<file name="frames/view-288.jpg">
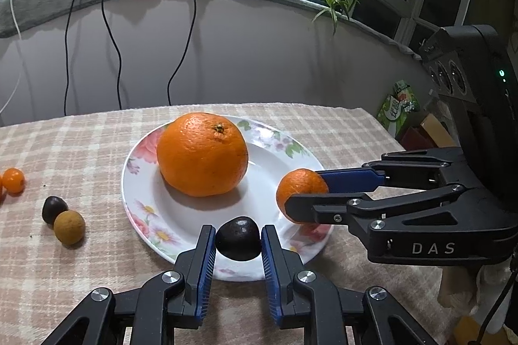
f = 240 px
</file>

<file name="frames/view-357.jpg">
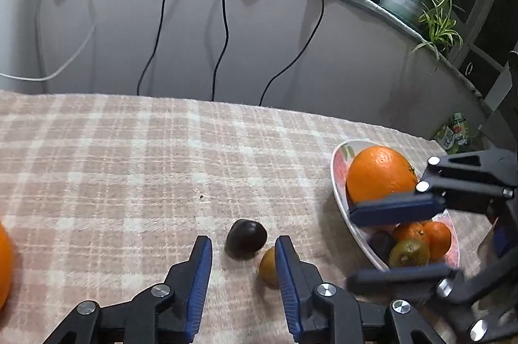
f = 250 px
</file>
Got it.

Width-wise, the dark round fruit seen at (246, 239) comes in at 2.3 centimeters.
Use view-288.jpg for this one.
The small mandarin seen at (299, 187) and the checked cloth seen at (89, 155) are 20.8 centimeters apart.
